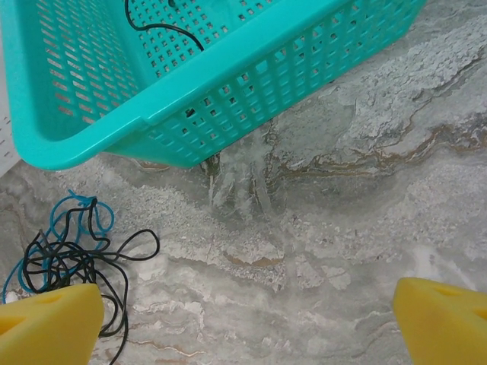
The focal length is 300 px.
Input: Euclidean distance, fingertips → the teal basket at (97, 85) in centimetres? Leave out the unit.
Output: 18.0
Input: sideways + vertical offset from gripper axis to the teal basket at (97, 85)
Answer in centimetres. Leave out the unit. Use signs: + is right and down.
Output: -10.1, -4.6
